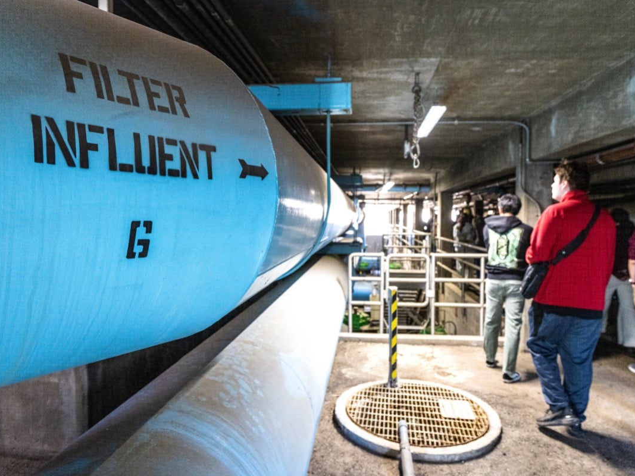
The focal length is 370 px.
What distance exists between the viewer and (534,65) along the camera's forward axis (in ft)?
10.9

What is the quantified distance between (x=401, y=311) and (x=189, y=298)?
12.0m

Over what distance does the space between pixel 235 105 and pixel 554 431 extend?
3.32 meters

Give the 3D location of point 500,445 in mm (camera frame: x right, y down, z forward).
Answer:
(1298, 1474, 2648)

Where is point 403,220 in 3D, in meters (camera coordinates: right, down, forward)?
(5.72, -1.17, 24.85)

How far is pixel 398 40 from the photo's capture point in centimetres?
287

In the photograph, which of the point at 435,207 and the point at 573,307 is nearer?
the point at 573,307

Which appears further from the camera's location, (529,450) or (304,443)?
(529,450)

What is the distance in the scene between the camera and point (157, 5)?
6.34 ft

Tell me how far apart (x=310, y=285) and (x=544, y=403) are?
7.53ft

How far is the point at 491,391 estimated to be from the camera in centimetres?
349

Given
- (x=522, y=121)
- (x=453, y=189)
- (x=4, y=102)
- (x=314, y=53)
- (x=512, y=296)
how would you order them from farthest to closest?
(x=453, y=189) → (x=522, y=121) → (x=512, y=296) → (x=314, y=53) → (x=4, y=102)

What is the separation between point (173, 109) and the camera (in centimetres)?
68

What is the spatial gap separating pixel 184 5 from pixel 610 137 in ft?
12.2

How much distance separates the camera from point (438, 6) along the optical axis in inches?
94.1

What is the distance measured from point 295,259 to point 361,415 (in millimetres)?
1922

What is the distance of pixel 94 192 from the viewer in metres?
0.56

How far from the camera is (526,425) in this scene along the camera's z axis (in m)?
2.91

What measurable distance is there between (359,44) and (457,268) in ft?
27.7

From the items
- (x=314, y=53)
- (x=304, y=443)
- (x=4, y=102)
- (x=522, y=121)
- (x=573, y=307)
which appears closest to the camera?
(x=4, y=102)

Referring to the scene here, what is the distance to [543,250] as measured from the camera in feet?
8.69

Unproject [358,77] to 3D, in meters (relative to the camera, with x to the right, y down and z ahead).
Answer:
(0.40, -1.58, 3.65)

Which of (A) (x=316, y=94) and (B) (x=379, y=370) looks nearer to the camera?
(A) (x=316, y=94)
